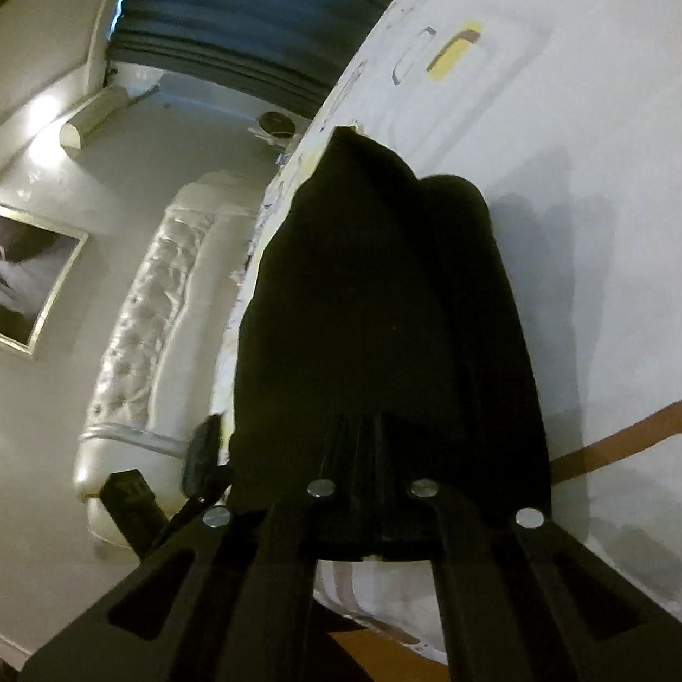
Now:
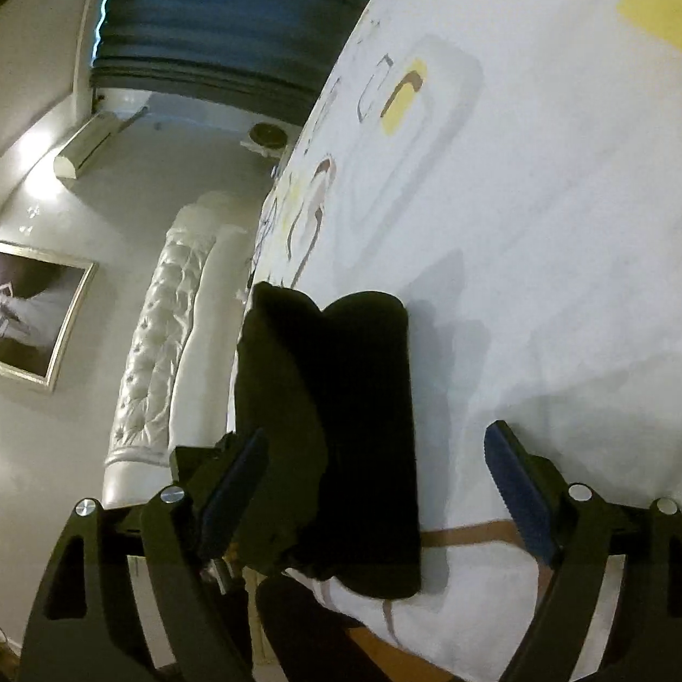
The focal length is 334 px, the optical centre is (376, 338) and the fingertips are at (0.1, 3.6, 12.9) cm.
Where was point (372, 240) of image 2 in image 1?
[429, 162]
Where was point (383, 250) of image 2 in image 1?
[446, 165]
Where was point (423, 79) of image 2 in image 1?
[480, 33]
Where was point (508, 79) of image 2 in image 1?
[584, 16]
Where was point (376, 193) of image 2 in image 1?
[428, 125]
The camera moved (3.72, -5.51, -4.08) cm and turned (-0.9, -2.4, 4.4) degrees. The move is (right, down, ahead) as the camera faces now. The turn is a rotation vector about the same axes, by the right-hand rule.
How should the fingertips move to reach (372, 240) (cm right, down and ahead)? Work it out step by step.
Match in image 1: (429, 162)
Lens distortion: too large to triangulate
Estimated depth ≈ 24.4 cm
Right of the camera = (x - centre x) · depth / focal length = (372 - 376) · 24.4 / 334 = -0.3 cm
Down from the camera = (y - centre y) · depth / focal length = (240 - 338) · 24.4 / 334 = -7.2 cm
Offset = (right, down, depth) - fingertips = (-0.3, -7.2, 24.4) - (0.1, 3.6, 12.9) = (-0.4, -10.8, 11.5) cm
Between the fingers? no
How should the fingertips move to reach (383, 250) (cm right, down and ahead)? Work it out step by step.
Match in image 1: (446, 165)
Lens distortion: too large to triangulate
Estimated depth ≈ 22.4 cm
Right of the camera = (x - centre x) · depth / focal length = (383 - 376) · 22.4 / 334 = 0.5 cm
Down from the camera = (y - centre y) · depth / focal length = (250 - 338) · 22.4 / 334 = -5.9 cm
Offset = (right, down, depth) - fingertips = (0.5, -5.9, 22.4) - (0.1, 3.6, 12.9) = (0.4, -9.5, 9.5) cm
Between the fingers? no
